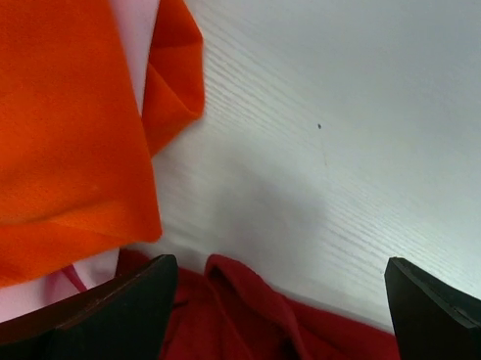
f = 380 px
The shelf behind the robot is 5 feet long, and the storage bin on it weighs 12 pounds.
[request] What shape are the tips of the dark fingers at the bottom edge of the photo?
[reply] They taper to blunt, rounded points.
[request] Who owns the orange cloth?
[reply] Can't tell from the photo.
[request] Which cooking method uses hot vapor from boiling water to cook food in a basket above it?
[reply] Steaming
[request] In this wrist-cam shot, is the orange shirts at (53, 127) on the left or the right side of the fingers? Reply in plain English.
[reply] For alignment with the orange shirts at (53, 127), the direction of travel is left.
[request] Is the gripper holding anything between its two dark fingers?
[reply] No, the gap between the fingers looks empty.
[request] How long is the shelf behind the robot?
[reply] 5 feet
